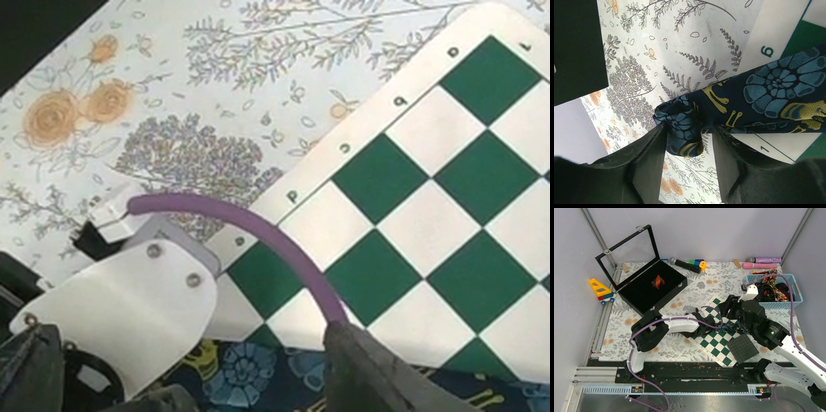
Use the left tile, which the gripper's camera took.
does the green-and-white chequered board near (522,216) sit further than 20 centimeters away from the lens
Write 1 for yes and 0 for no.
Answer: 1
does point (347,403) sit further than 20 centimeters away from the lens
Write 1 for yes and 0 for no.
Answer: 0
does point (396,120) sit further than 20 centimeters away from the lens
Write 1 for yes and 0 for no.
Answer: 1
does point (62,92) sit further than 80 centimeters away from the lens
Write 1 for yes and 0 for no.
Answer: 0
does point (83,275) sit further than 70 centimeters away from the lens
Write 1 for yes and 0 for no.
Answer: 0
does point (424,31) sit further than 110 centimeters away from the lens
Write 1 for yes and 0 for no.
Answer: 0
